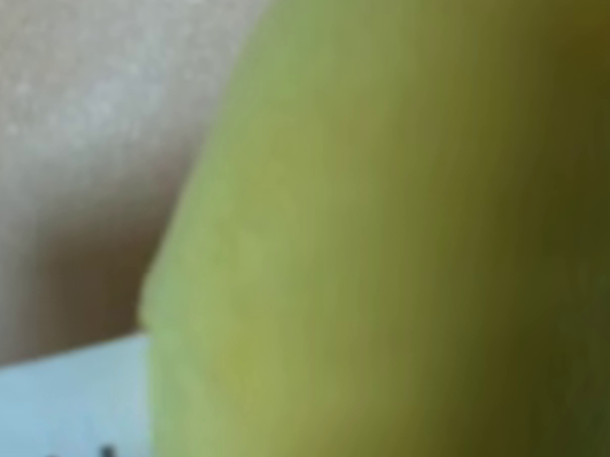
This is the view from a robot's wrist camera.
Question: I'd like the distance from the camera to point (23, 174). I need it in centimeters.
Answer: About 13.6 centimeters

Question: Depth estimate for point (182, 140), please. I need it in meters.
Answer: About 0.137 meters

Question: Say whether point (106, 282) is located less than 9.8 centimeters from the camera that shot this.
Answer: Nope

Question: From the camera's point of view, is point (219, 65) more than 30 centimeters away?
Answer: Nope

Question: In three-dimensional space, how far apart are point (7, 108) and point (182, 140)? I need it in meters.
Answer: About 0.019 meters

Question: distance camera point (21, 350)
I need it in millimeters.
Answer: About 142 millimeters

